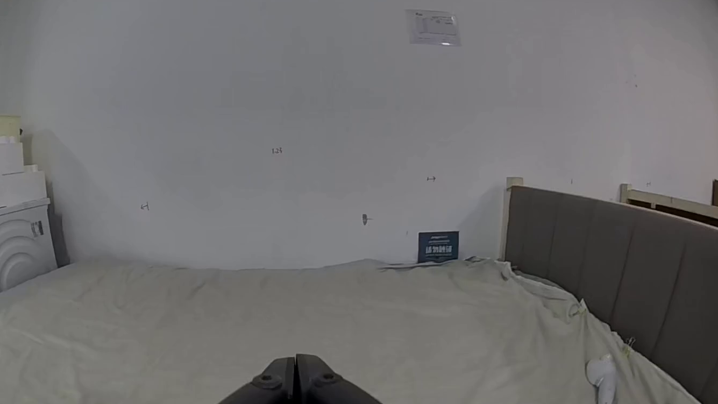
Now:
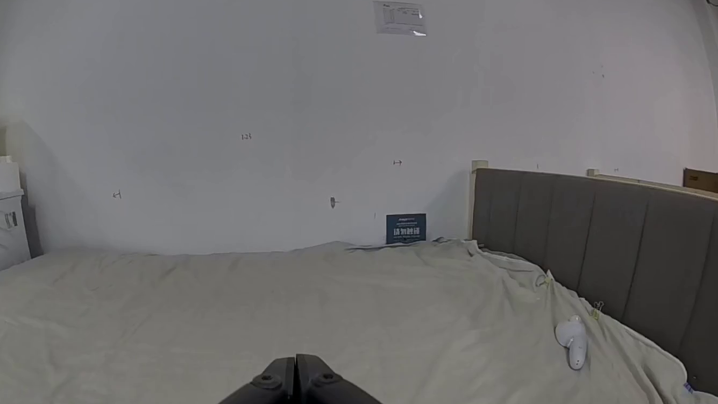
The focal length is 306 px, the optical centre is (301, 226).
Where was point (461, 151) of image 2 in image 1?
[495, 167]
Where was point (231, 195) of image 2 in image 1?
[261, 210]
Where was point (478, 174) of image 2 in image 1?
[513, 192]
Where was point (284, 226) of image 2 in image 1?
[314, 243]
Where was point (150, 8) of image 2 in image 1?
[175, 17]
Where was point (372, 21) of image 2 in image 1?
[404, 31]
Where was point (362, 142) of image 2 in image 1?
[395, 158]
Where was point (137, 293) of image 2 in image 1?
[166, 314]
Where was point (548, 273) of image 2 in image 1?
[582, 302]
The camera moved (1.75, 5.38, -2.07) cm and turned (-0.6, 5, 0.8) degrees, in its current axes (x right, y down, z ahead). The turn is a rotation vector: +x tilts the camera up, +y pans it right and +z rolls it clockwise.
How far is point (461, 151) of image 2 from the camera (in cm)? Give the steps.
Same point in image 1: (495, 167)
Lens distortion: too large to triangulate
Depth ≈ 117.2 cm
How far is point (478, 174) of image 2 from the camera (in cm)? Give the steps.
Same point in image 1: (513, 192)
Lens distortion: too large to triangulate
Depth ≈ 106.2 cm
